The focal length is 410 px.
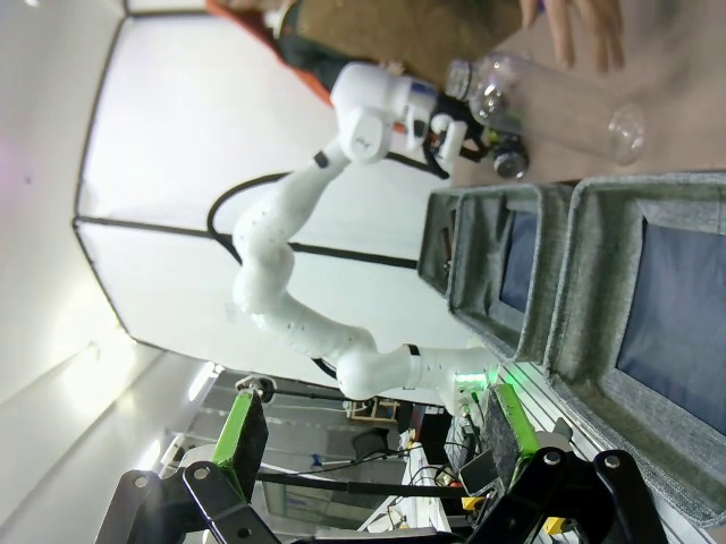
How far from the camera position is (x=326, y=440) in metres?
3.837

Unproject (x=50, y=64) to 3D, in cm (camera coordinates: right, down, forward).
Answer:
(-120.6, -83.4, 108.9)

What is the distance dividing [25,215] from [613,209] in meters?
1.832

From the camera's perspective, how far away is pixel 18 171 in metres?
1.127

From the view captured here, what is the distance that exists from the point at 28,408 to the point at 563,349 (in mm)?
2217

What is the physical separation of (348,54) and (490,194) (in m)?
0.809

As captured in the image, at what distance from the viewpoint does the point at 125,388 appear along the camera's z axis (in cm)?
249.7

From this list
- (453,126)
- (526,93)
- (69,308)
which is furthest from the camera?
(69,308)

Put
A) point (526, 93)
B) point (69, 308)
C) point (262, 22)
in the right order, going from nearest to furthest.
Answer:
point (526, 93) < point (262, 22) < point (69, 308)

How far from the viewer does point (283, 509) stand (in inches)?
108.02

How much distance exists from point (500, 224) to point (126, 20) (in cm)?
172.0

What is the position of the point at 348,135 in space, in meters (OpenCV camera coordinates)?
(-0.027, -0.263, 0.718)

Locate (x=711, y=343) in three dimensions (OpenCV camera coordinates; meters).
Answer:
(0.295, 0.054, 0.256)

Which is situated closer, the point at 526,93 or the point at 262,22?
the point at 526,93

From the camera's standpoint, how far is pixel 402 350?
1.065 metres

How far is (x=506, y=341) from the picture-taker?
559 mm

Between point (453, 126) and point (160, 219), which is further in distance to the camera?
point (160, 219)

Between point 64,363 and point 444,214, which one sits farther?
point 64,363

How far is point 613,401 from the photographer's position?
14.53 inches

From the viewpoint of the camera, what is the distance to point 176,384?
3.450 m

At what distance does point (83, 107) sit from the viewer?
1352mm

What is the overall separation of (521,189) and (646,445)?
0.353m

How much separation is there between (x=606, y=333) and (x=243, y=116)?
1364mm
